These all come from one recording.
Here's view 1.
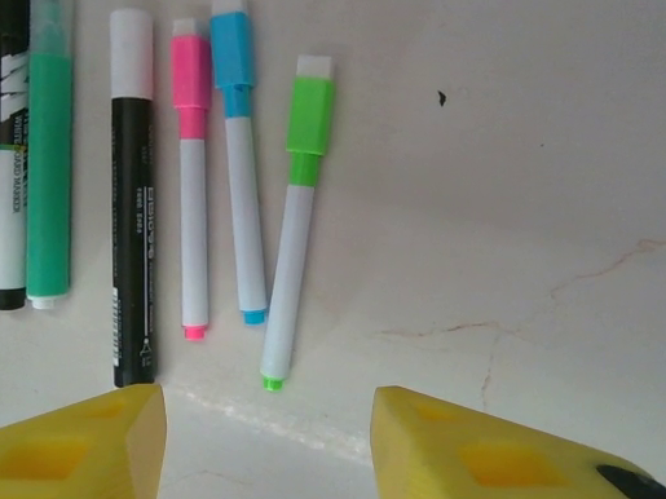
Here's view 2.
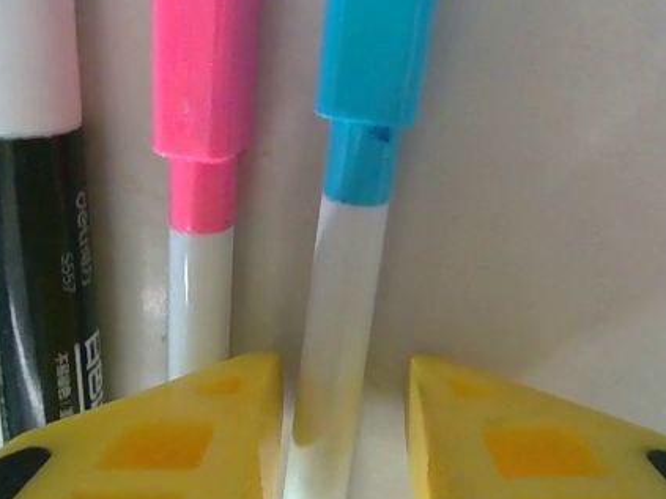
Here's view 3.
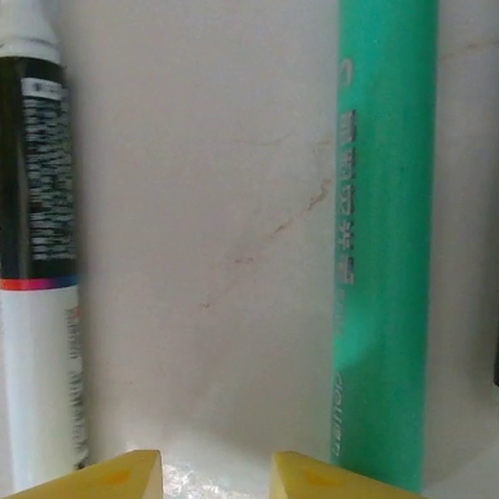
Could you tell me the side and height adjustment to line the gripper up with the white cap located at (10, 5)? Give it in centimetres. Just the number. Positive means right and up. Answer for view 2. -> [-4.2, 5.5]
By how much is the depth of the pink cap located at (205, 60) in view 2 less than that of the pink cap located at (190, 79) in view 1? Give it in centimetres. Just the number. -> 9.9
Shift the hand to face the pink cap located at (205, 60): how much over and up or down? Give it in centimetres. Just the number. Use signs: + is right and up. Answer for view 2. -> [-1.7, 5.0]
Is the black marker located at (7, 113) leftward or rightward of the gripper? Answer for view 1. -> left
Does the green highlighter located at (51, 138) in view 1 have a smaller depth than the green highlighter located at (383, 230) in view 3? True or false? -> False.
